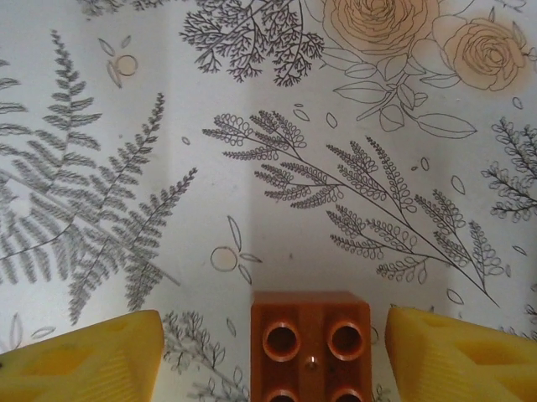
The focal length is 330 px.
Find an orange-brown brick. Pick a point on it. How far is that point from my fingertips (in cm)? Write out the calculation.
Where the fingertips would meet: at (275, 325), depth: about 9.3 cm
Orange-brown brick: at (310, 343), depth: about 8.3 cm
Forward = object depth - fingertip depth = 8.3 - 9.3 = -1.0 cm
Right of the fingertips: about 0.9 cm
Down from the fingertips: about 0.1 cm
Straight-line distance = sqrt(forward^2 + right^2 + down^2) = sqrt((-1.0)^2 + 0.9^2 + 0.1^2) = 1.3 cm
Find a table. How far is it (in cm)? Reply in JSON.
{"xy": [252, 167], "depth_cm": 10.8}
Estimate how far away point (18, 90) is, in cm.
10.9
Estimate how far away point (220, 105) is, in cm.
11.0
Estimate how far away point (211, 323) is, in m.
0.103
